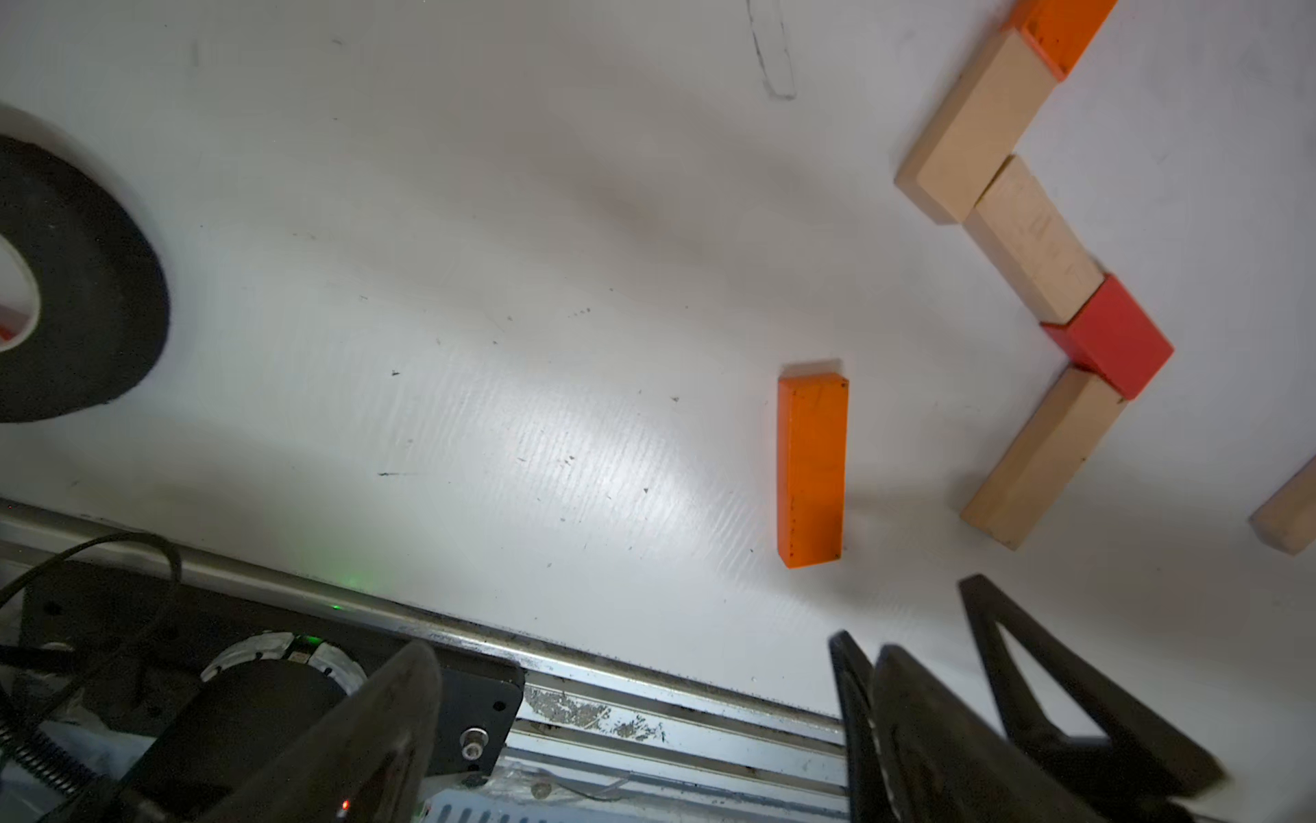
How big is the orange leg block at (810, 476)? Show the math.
True size ≈ 8.8 cm
Edges: (809, 564), (813, 375)
Size in pixels = √((813 − 809)² + (564 − 375)²) = 189 px
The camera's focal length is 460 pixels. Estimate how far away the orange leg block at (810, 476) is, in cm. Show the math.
Distance = focal length × true size / size in pixels = 460 × 8.8 / 189 = 21.4 cm
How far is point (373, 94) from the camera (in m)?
0.158
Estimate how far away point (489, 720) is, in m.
0.224
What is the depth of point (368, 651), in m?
0.205
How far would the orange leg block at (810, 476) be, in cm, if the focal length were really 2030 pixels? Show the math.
Distance = focal length × true size / size in pixels = 2030 × 8.8 / 189 = 94.5 cm
